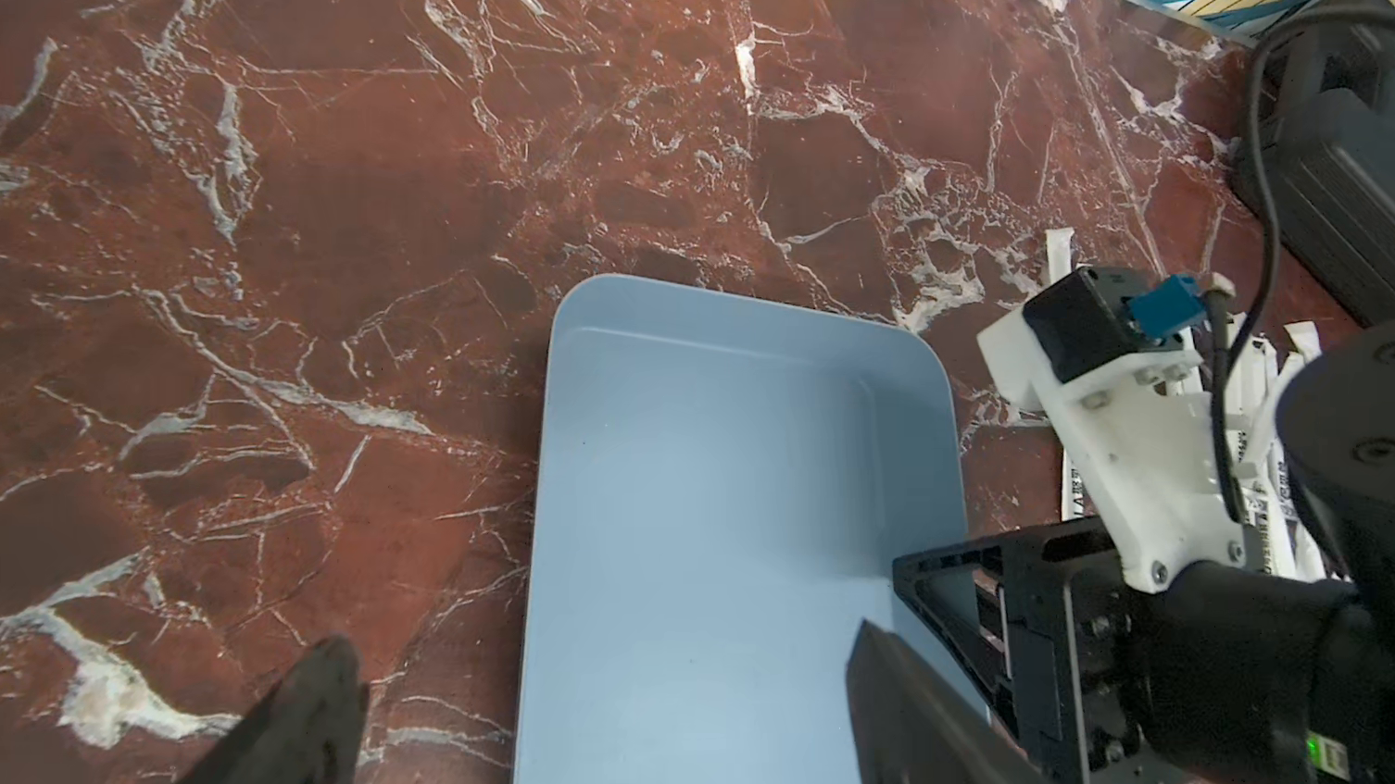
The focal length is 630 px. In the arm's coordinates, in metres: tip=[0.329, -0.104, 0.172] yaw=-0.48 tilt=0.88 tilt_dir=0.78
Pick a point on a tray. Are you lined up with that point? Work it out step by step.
Tray: at (747, 443)
Spot straight below the gripper: (463, 597)
Offset right in the picture: about 0.121 m
Offset up in the picture: about 0.058 m
Picture right, in the arm's axes = (cos(yaw), sin(yaw)) = (cos(-0.48), sin(-0.48)) = (0.887, -0.462)
Picture up, in the arm's axes = (-sin(yaw), cos(yaw)) = (0.462, 0.887)
Move = offset right * picture right + offset up * picture up = 0.121 * (0.887, -0.462) + 0.058 * (0.462, 0.887) = (0.134, -0.004) m
New position = tip + move = (0.329, -0.104) + (0.134, -0.004) = (0.463, -0.108) m
Distance to move = sqrt(0.134^2 + (-0.004)^2) = 0.134 m
Lined up (within 0.02 m)? 0.134 >= 0.02, so no
